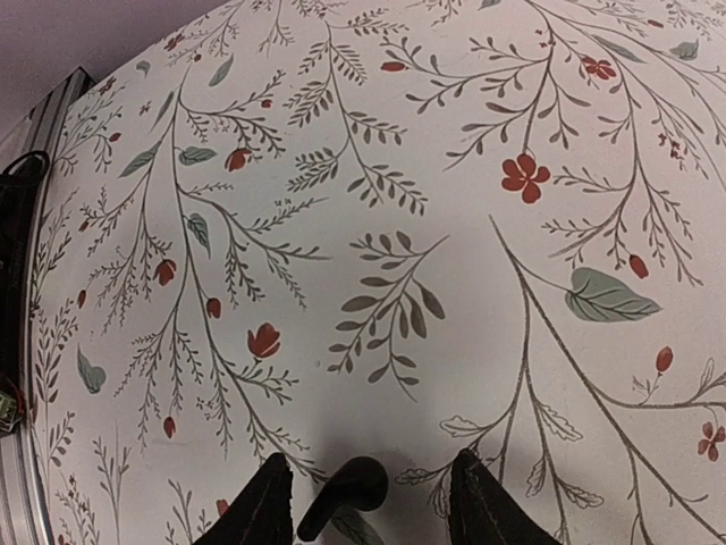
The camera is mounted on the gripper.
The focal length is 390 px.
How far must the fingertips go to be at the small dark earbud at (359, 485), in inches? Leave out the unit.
0.2
